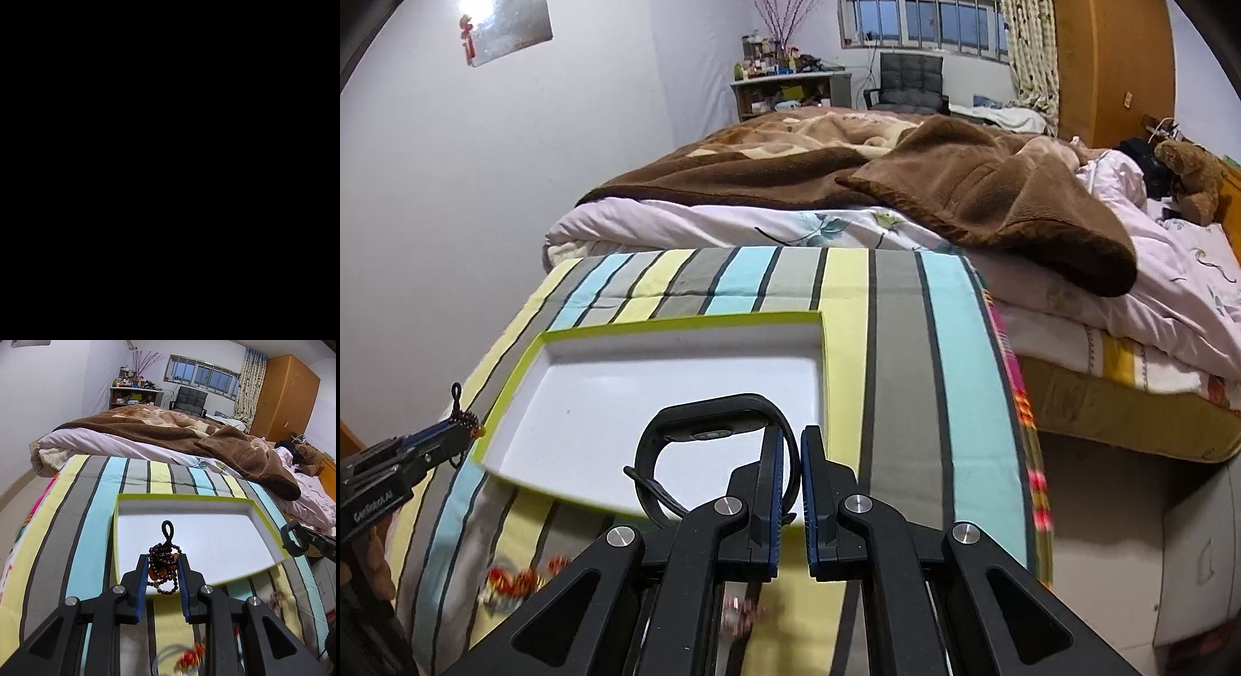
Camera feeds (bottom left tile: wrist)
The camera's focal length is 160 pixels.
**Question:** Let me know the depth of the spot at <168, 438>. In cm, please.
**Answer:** Around 69.3cm.

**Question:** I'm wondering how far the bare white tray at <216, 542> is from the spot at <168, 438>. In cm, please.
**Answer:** Around 59.3cm.

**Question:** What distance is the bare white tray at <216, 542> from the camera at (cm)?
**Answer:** Around 24.5cm.

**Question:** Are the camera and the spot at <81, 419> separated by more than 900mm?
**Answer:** Nope.

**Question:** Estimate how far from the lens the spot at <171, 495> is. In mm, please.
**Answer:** Around 259mm.

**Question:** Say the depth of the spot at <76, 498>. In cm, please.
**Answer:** Around 24.8cm.

